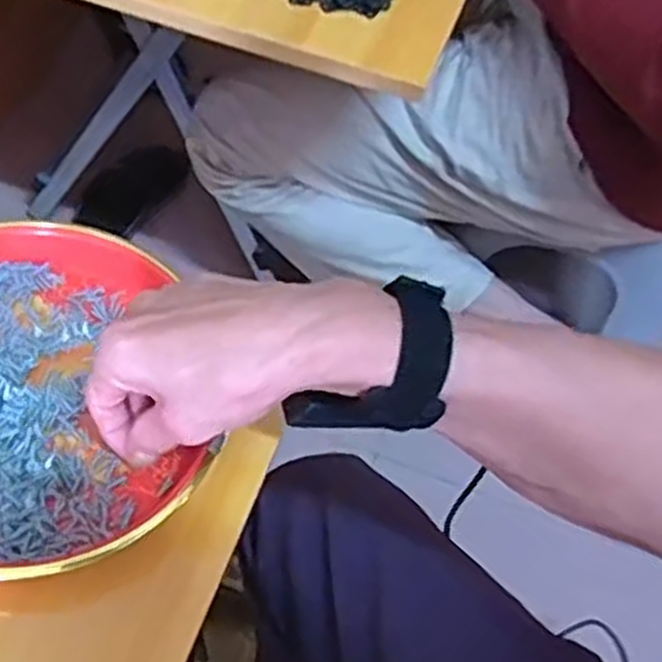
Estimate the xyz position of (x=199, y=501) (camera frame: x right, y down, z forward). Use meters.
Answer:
(-0.071, 0.091, 0.444)

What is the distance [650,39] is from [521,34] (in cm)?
16.3

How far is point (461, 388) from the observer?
37.9 centimetres

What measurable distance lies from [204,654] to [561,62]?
0.622 metres

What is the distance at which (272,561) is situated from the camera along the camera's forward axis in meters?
0.620

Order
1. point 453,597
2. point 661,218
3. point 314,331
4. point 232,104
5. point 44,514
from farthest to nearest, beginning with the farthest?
1. point 232,104
2. point 661,218
3. point 453,597
4. point 44,514
5. point 314,331

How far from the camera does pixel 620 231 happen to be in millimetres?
836

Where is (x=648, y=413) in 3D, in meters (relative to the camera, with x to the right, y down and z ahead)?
(0.127, 0.037, 0.380)

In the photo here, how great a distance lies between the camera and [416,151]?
0.840 m

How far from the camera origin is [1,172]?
1.162 meters

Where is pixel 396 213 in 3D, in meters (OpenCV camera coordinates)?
(0.059, -0.111, 0.913)

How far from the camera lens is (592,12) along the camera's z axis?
2.365 ft

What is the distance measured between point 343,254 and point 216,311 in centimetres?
56.8

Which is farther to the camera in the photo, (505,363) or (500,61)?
(500,61)

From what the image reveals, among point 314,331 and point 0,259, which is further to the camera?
point 0,259

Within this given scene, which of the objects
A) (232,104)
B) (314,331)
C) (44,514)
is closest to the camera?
(314,331)

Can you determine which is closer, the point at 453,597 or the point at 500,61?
the point at 453,597

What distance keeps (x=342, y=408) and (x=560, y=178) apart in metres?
0.477

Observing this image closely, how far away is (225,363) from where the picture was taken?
367 mm

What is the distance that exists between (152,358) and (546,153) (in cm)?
52.6

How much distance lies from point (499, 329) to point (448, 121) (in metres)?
0.480

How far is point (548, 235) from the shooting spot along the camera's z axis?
859mm

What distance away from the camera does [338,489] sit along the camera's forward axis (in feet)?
2.024
